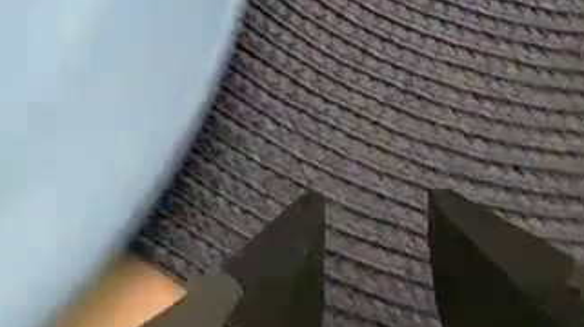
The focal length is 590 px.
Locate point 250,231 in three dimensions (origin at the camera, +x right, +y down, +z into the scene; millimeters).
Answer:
(-9, 15, 131)

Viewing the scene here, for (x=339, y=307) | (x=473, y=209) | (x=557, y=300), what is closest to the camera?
(x=557, y=300)

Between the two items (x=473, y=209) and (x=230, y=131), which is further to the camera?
(x=230, y=131)

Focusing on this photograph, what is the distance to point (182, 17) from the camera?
5.30 inches

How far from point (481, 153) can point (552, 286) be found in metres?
0.07

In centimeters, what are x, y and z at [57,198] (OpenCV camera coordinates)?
(-5.1, 0.7, 13.1)

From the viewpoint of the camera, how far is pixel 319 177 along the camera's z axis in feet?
0.44

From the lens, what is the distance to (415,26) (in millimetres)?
140

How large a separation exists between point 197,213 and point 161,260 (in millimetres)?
12

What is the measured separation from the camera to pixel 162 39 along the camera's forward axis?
13.5 centimetres

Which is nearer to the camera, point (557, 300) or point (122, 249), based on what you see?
point (557, 300)

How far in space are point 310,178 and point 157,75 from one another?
0.04m

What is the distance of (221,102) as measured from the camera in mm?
137

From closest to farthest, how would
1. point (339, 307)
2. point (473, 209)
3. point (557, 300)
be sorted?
point (557, 300), point (473, 209), point (339, 307)

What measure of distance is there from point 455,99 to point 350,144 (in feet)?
0.09

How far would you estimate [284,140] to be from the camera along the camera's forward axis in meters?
0.14

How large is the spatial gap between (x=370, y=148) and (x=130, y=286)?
0.06 meters

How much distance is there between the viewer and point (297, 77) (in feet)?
0.45

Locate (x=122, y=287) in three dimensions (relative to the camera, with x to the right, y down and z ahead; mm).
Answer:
(-36, 26, 130)

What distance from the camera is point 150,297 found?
5.11 inches

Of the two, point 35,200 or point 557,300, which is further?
point 35,200

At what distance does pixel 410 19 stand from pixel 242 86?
0.04 meters

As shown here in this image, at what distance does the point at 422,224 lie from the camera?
0.13m
